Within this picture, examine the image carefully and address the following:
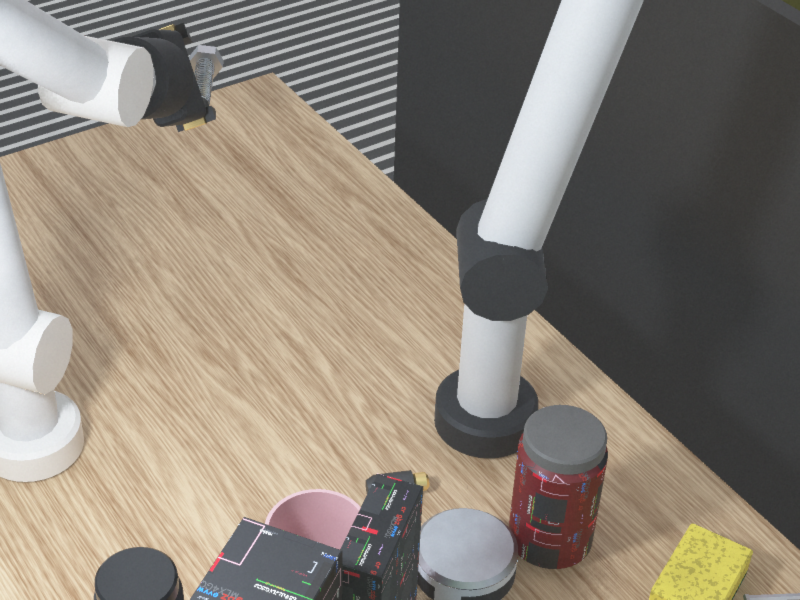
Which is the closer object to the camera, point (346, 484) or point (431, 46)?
point (346, 484)

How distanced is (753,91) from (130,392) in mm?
651

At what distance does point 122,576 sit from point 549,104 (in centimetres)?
46.0

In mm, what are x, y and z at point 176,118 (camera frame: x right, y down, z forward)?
(-210, -170, 1340)

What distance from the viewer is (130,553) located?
100.9cm

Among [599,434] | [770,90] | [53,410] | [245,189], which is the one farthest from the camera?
[245,189]

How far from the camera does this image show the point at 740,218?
1.428m

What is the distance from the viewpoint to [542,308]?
1.804 metres

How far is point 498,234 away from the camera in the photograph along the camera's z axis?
45.05 inches

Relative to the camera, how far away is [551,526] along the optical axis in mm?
1148

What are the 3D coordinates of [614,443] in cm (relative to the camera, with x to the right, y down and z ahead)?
(19.6, 13.1, 130.2)

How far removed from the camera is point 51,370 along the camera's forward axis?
119.1 centimetres

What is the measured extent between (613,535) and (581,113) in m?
0.376

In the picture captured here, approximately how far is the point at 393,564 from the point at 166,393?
0.418 meters

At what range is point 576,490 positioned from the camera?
3.675ft

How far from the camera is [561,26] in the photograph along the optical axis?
40.76 inches

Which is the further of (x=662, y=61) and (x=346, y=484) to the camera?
(x=662, y=61)
